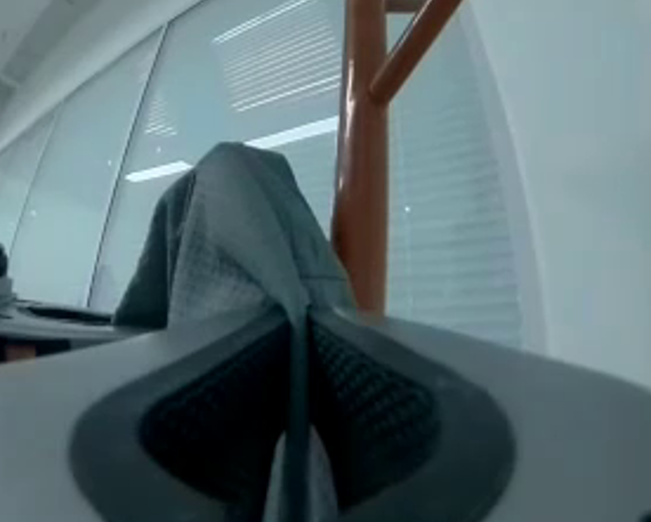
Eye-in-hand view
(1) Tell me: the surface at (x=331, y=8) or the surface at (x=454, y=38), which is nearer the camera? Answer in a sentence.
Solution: The nearer one is the surface at (x=454, y=38).
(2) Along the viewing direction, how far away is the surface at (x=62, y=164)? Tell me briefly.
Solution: 111.5 cm from the camera.
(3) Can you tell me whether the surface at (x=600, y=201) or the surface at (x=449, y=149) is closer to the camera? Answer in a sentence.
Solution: That's the surface at (x=600, y=201).
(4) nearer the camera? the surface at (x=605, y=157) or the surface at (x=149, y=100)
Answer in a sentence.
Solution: The surface at (x=605, y=157) is the nearer one.
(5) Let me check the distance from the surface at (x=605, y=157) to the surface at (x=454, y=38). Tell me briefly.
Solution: ~32.2 cm
